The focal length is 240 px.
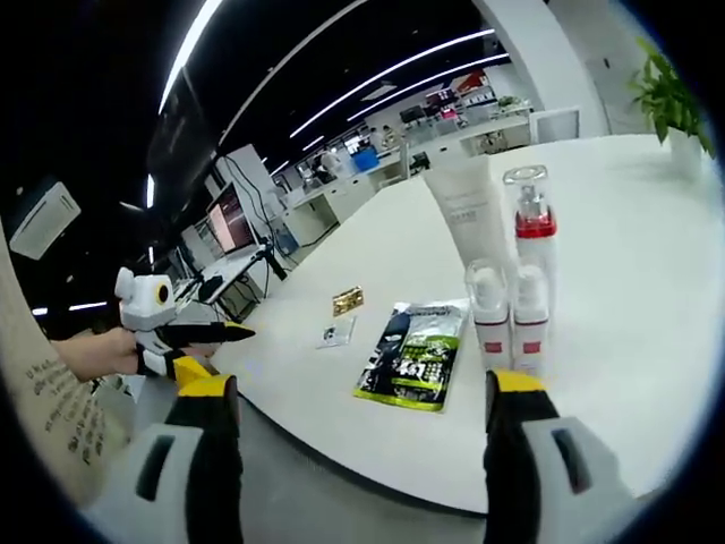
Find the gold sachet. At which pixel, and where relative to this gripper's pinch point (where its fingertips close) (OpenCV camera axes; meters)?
(347, 299), offset (-0.038, 0.002, 0.339)

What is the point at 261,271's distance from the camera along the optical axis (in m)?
2.19

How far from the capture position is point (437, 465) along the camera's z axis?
14.5 centimetres

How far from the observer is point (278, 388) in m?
0.33

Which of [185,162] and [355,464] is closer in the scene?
[355,464]

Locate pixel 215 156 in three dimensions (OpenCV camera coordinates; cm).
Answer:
(-37.9, -29.7, 48.7)

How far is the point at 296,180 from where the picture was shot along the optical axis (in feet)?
17.92

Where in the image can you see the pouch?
[417,355]

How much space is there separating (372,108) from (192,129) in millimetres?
5636

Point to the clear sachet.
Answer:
(335,332)

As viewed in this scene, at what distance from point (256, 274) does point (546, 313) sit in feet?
7.58

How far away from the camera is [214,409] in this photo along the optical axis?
0.07 meters

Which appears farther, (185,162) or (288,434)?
(185,162)

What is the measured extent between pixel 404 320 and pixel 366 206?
843 millimetres

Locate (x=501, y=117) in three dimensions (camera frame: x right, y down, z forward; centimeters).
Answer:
(256.0, -279.8, 311.4)

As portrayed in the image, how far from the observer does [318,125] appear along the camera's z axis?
16.399ft

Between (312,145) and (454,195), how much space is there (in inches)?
236.95

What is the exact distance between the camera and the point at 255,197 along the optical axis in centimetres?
404.1

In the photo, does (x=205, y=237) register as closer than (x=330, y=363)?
No

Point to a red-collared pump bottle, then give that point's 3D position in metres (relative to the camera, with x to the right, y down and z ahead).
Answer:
(534, 238), at (0.135, -0.025, 0.149)

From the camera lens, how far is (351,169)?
2.97m

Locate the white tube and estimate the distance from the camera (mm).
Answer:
[468, 215], 181 mm
